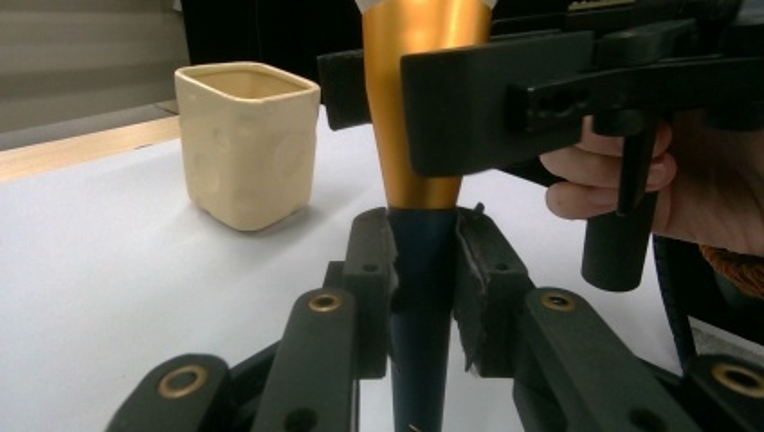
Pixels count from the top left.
In the picture, would the copper ferrule be moved right or left to get to the cup?

left

At a 0.2 m opening, is the cup too wide for the gripper fingers?

Nope

If the cup is the reference, is the copper ferrule closer to the camera or farther away?

closer

